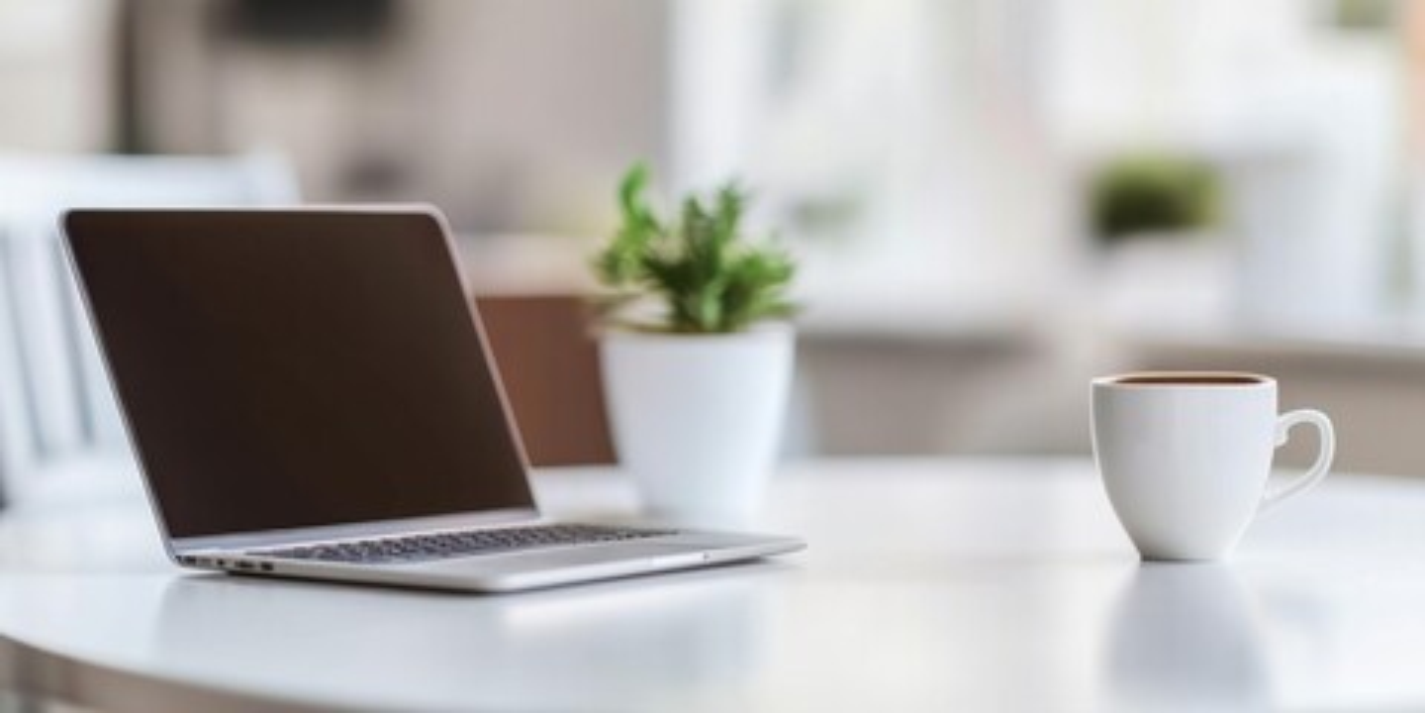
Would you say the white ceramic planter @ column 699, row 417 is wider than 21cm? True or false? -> False
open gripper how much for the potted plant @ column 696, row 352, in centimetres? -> 10.0
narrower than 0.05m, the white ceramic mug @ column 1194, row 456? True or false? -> False
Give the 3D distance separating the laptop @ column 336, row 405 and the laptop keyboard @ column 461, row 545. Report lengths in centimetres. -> 12.0
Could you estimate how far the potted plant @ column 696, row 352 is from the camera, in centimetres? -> 196.5
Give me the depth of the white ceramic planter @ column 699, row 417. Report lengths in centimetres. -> 197.5
